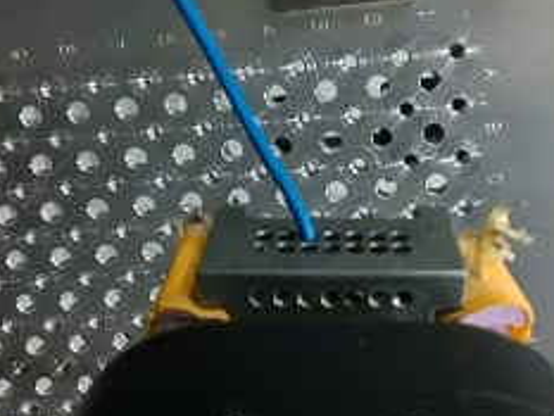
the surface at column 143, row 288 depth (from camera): 312 millimetres
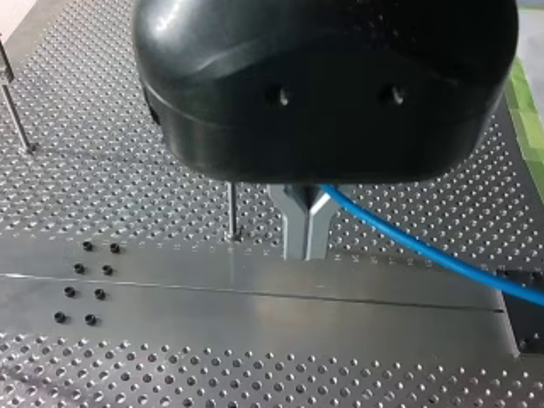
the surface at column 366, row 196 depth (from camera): 644 millimetres
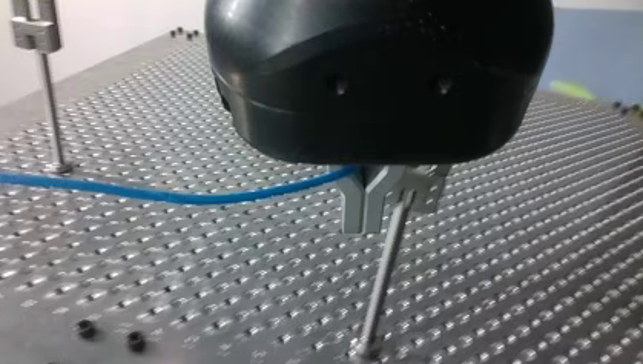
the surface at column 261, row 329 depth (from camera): 280 millimetres
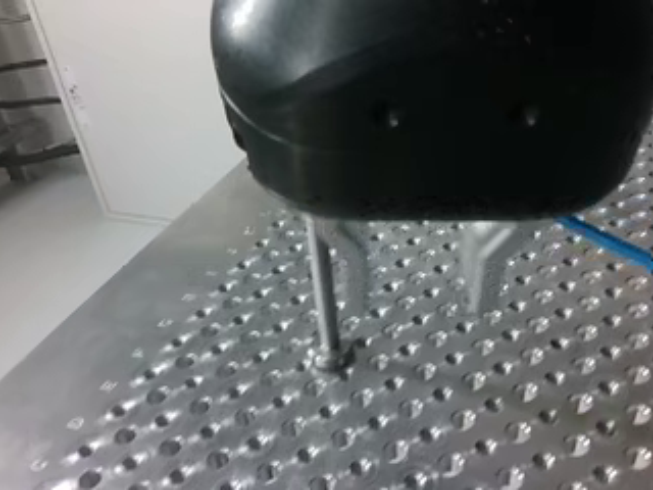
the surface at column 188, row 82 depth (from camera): 1488 millimetres
